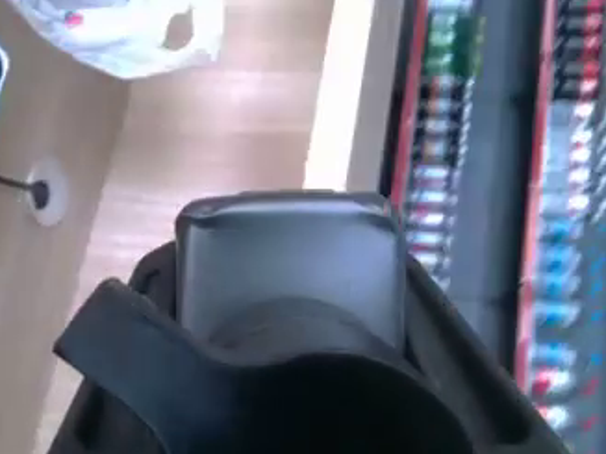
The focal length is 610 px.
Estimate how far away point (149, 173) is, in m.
0.605
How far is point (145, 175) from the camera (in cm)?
60.5
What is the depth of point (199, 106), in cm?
61.0
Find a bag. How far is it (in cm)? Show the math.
Pixel: (99, 8)
Edges: (28, 22), (223, 22)
Apparent size = 223 - 28 = 195 px
Actual size: about 15.6 cm
Distance from the camera = focal length * actual size / apparent size = 610 * 15.6 / 195 = 48.8 cm
